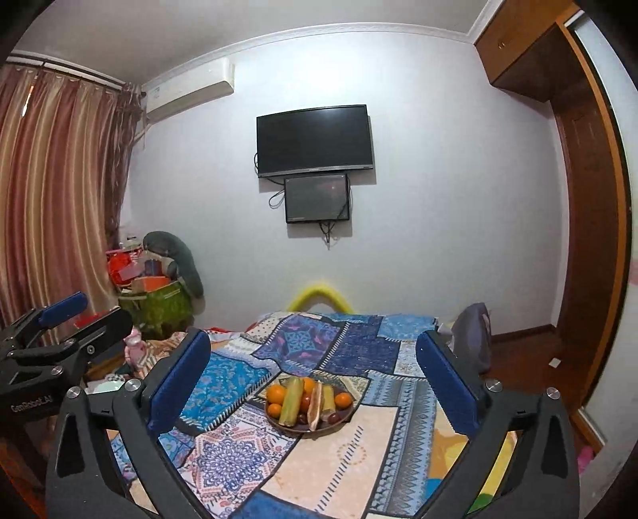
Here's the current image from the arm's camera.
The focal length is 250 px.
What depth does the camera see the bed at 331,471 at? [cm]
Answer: approx. 30.9 cm
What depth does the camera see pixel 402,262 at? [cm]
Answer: approx. 150.5 cm
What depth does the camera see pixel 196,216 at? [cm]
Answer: approx. 167.9 cm
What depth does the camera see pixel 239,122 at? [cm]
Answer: approx. 150.7 cm
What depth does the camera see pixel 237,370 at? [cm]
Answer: approx. 59.5 cm
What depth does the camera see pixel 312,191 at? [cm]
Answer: approx. 144.7 cm
